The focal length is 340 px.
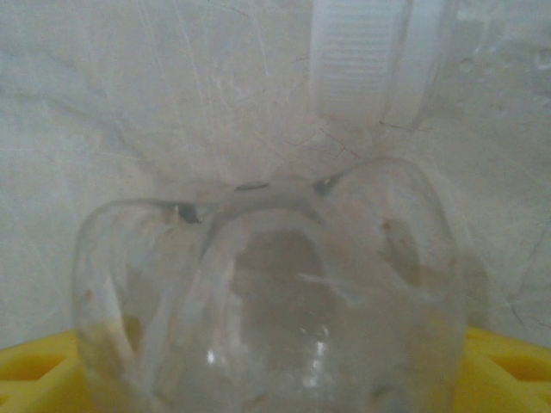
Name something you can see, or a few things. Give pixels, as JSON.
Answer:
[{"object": "clear bottle", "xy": [267, 284]}]

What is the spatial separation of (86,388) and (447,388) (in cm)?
7.6

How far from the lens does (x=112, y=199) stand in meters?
0.113

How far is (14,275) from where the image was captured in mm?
126

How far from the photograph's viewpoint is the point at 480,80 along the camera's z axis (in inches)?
3.37

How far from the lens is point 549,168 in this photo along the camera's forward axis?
3.34 inches

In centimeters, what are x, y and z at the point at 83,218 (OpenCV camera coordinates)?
(-6.5, 0.4, 11.6)

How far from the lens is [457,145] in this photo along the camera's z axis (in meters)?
0.089

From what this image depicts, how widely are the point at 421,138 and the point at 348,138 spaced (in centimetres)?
1.9

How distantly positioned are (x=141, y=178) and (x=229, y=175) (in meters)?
0.030

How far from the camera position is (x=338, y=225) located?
0.095 meters

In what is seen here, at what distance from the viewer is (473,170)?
0.089 meters

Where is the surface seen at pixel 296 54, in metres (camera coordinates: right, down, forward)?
(0.007, -0.043, 0.094)

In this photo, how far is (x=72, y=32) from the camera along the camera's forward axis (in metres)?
0.108

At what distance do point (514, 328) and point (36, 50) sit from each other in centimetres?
16.9
